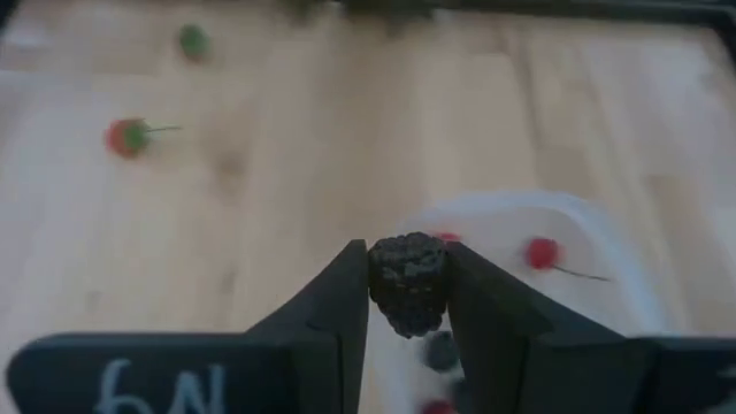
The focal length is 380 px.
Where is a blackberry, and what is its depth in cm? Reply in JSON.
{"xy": [406, 282], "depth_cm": 9.4}
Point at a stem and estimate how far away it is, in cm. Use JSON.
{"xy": [581, 275], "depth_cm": 26.7}
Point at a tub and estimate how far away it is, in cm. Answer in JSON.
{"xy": [599, 248], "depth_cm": 27.1}
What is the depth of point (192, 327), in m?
0.239
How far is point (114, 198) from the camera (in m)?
0.270
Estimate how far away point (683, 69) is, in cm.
36.6
